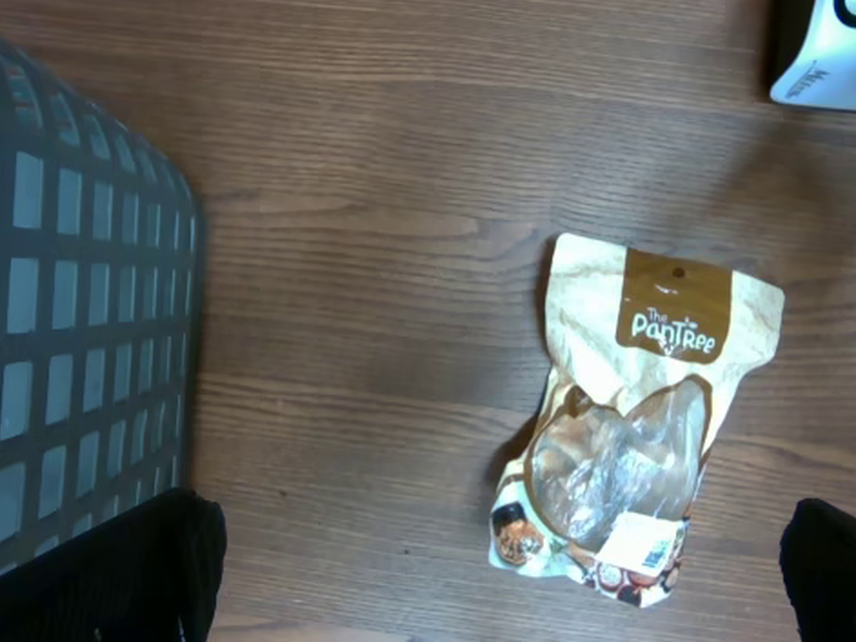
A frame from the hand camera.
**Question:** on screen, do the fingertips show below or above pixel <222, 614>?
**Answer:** Above.

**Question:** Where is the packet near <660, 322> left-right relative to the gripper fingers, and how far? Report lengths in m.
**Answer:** Right 0.098 metres.

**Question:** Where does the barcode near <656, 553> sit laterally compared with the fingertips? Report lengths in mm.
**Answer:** Right 102 millimetres.

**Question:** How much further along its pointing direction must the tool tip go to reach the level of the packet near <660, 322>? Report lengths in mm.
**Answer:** ~245 millimetres.

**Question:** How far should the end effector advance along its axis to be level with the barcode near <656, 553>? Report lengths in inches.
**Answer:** ~7.8 inches.

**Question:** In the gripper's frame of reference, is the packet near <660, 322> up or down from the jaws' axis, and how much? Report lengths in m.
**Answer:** Down 0.087 metres.

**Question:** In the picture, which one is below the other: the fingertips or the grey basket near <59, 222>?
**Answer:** The fingertips.

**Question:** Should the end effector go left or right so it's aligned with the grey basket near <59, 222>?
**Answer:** Left.

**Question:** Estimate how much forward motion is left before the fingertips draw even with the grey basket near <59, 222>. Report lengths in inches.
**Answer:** ~5.7 inches.

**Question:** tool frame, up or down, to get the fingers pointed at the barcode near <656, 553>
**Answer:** Down.

